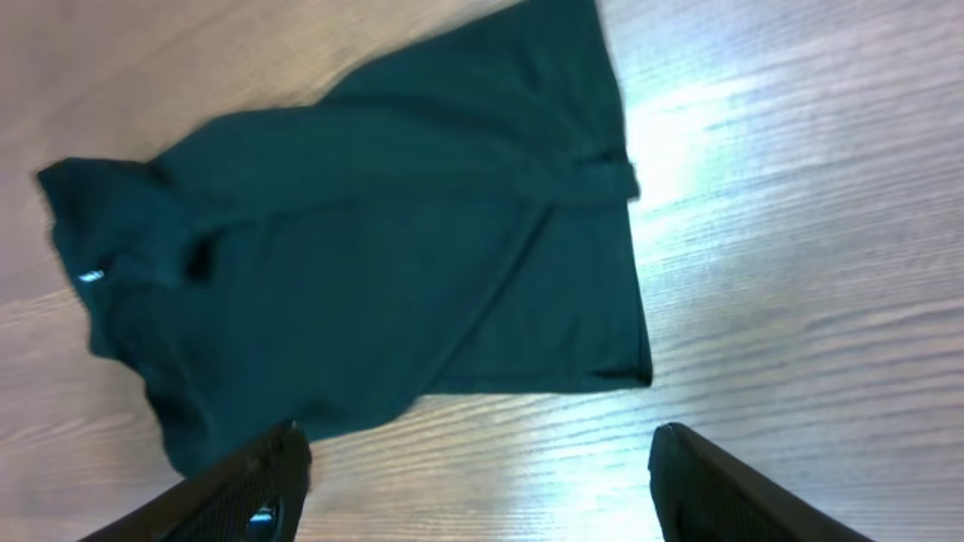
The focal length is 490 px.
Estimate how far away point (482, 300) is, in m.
0.379
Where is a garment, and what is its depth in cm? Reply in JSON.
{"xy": [359, 255], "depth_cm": 42.2}
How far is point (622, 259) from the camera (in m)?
0.342
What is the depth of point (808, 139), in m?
0.297
